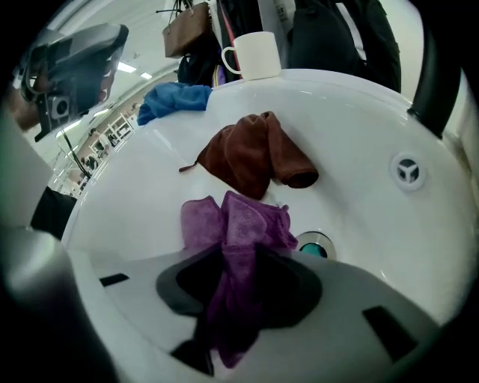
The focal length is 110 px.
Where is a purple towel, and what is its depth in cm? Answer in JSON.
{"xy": [239, 224], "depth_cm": 9.9}
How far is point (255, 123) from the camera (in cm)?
14.1
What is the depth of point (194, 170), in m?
0.192
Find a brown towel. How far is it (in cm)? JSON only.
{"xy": [255, 157], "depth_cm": 14.5}
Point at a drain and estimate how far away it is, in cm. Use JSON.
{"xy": [317, 243], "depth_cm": 11.5}
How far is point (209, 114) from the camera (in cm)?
17.3
